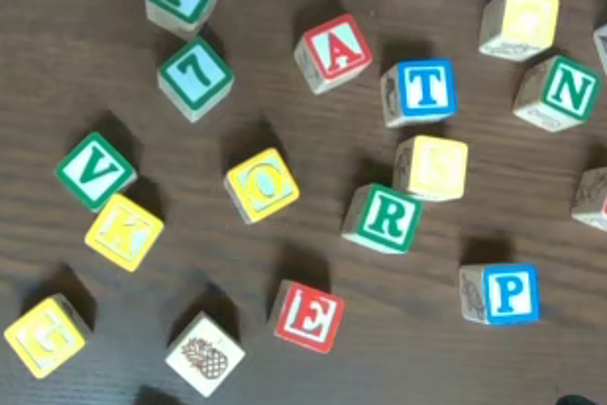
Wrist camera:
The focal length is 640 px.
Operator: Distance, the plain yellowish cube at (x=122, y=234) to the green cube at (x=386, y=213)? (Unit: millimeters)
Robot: 137 mm
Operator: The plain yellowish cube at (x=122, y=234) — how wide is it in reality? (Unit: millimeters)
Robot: 31 mm
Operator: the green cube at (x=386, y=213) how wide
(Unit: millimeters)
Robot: 36 mm
